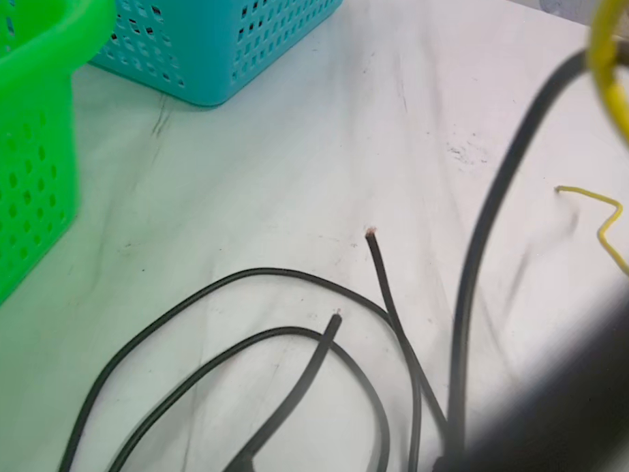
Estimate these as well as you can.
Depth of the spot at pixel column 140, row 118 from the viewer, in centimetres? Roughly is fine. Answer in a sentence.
Looking through the camera, the spot at pixel column 140, row 118 is about 28 cm away.
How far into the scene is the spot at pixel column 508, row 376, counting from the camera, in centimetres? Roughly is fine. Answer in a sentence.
From the viewpoint of this photo, the spot at pixel column 508, row 376 is 19 cm away.
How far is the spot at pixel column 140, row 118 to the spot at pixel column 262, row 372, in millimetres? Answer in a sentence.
Going straight from the spot at pixel column 140, row 118 to the spot at pixel column 262, row 372 covers 172 mm.
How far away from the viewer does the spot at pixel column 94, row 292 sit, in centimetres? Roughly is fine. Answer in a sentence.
From the viewpoint of this photo, the spot at pixel column 94, row 292 is 20 cm away.
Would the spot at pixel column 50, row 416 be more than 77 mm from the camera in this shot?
yes
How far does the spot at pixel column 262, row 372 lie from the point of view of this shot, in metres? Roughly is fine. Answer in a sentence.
The depth of the spot at pixel column 262, row 372 is 0.18 m.
